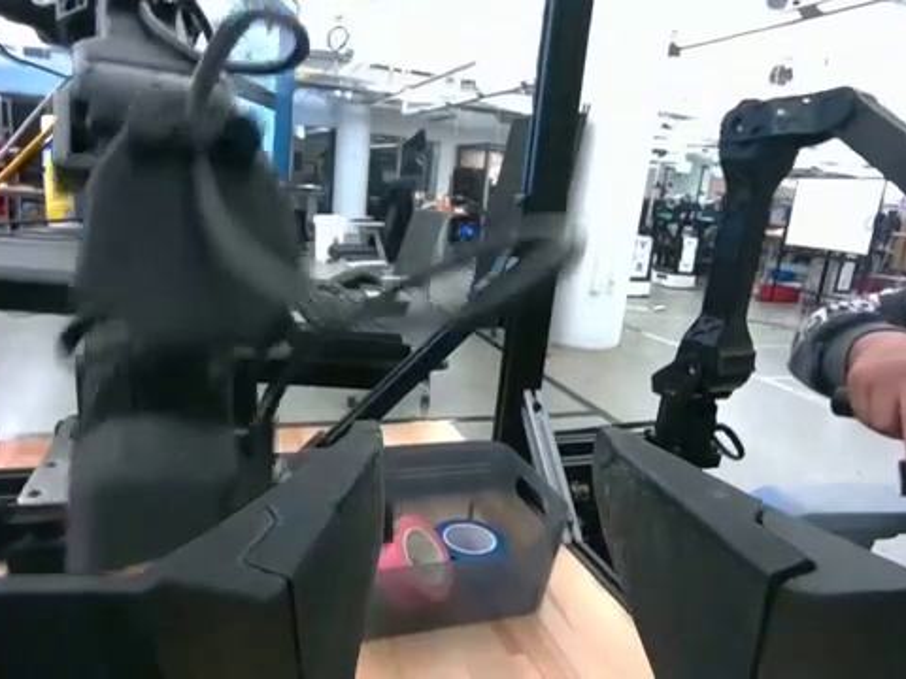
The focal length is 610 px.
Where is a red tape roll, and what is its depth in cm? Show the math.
Pixel: (416, 559)
Edge pixels: (414, 515), (414, 604)
Apparent size = 604 - 515 = 89 px
Real size: about 6.4 cm
Depth = focal length * real size / apparent size = 610 * 6.4 / 89 = 43.9 cm
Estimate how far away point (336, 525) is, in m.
0.074
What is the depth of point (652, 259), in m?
5.034
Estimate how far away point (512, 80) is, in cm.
458.4
